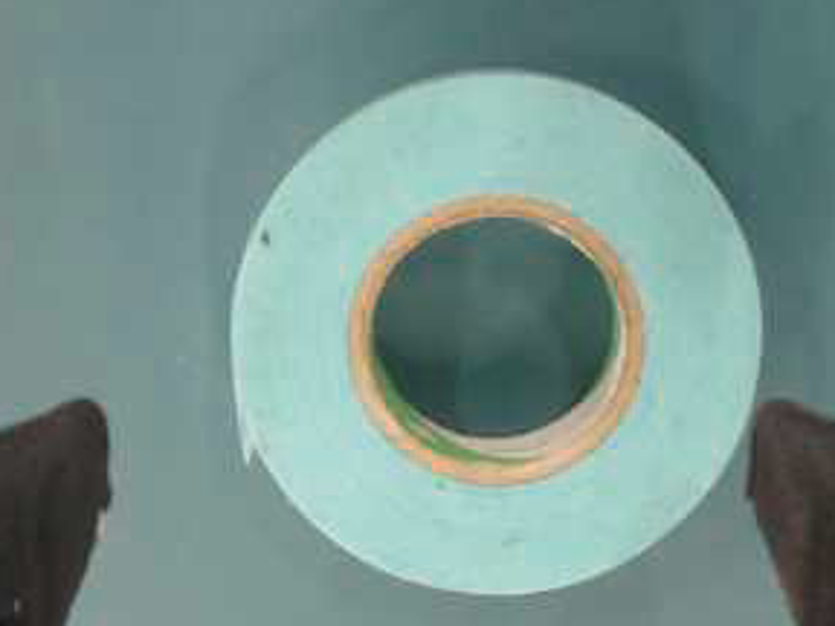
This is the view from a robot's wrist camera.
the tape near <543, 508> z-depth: 192 millimetres
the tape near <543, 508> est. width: 53 millimetres
